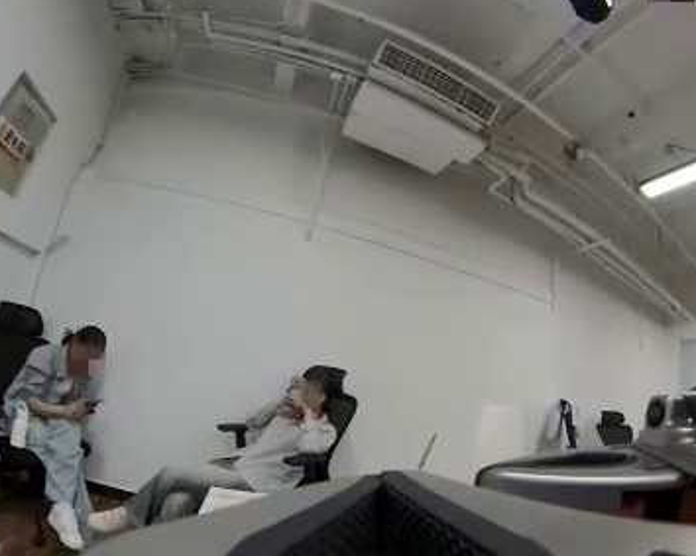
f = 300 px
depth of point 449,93 1.62 m
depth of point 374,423 1.80 m
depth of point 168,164 1.81 m
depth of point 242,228 1.86 m
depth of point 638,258 2.80 m
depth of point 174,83 1.93 m
